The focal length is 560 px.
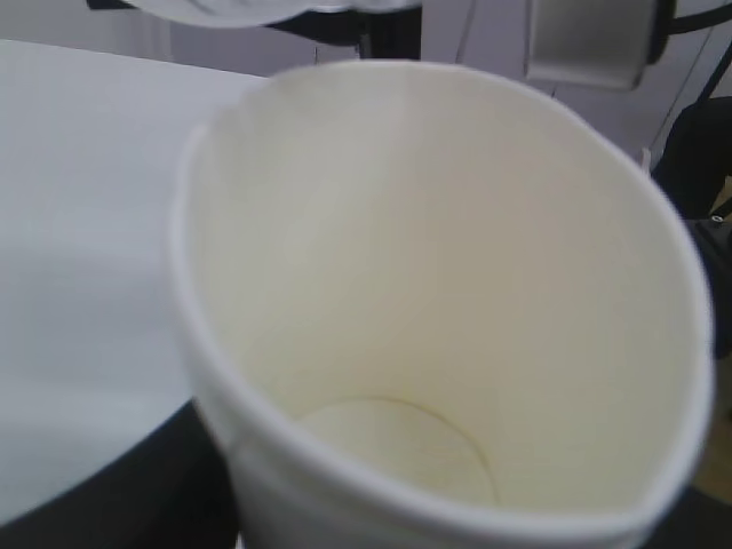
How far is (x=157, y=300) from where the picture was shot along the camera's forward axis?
25.4cm

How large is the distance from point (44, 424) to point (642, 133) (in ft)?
5.767

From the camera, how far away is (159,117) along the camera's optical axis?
387mm

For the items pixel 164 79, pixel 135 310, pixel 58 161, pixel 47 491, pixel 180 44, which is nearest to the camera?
pixel 47 491

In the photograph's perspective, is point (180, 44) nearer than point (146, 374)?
No

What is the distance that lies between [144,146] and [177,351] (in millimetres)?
173

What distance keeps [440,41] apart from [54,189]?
1405 mm

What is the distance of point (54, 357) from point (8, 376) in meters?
0.016

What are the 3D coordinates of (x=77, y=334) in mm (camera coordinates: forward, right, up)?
(232, -118, -32)

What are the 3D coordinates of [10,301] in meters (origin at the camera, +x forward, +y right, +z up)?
(0.241, -0.151, -0.019)

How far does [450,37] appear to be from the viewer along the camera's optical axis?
1.535 metres

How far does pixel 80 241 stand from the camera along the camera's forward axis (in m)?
0.276

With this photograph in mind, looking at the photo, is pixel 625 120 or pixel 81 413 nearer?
pixel 81 413

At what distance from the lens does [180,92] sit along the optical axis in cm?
42.1

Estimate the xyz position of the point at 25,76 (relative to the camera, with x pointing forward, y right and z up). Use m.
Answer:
(0.402, -0.241, 0.127)

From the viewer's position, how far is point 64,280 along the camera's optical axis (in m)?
0.254

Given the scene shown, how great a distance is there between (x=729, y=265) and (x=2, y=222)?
36.9cm

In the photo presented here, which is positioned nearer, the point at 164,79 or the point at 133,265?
the point at 133,265

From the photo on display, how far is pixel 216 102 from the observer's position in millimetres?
418

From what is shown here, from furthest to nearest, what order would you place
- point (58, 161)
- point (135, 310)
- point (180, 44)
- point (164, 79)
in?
1. point (180, 44)
2. point (164, 79)
3. point (58, 161)
4. point (135, 310)

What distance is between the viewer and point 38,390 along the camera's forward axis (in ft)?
0.686

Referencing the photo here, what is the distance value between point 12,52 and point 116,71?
0.262 feet

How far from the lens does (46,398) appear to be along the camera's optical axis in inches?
8.16
